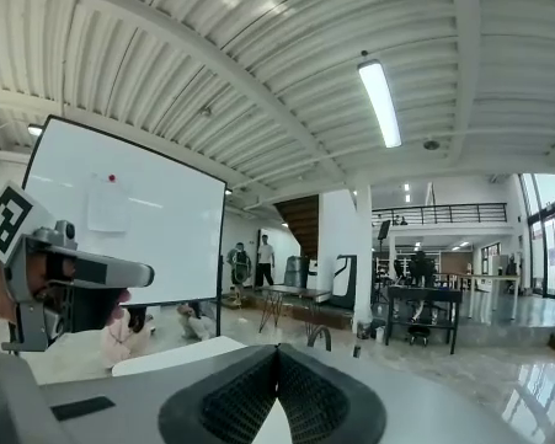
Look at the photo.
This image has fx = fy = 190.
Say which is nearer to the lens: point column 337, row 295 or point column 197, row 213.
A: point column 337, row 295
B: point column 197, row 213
B
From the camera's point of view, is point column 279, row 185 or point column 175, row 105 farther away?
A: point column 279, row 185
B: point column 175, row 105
A
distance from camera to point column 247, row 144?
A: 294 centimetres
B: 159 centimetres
A
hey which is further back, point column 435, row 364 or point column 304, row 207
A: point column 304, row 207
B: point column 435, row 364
A
